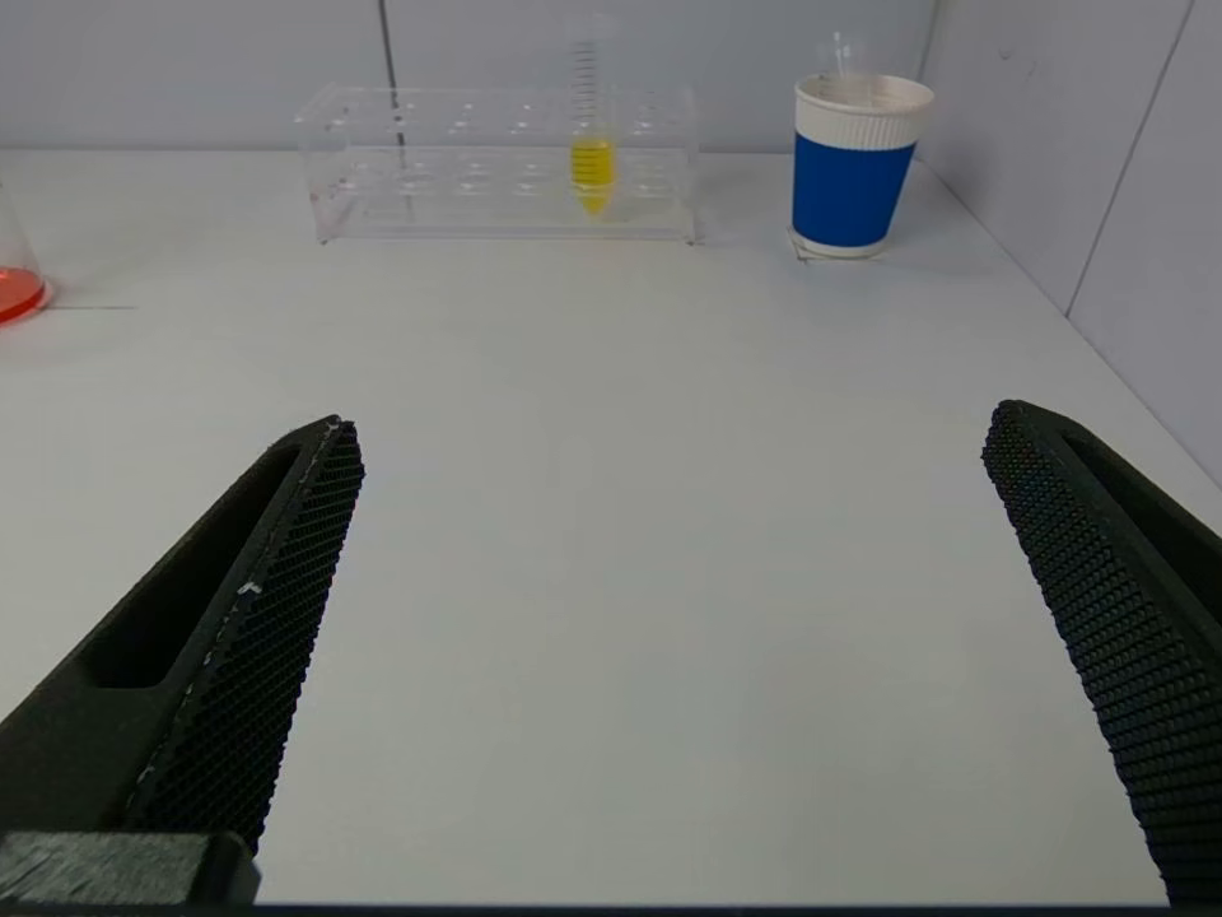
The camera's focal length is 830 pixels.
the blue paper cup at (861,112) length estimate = 109 mm
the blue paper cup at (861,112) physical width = 62 mm
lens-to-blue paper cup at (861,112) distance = 441 mm
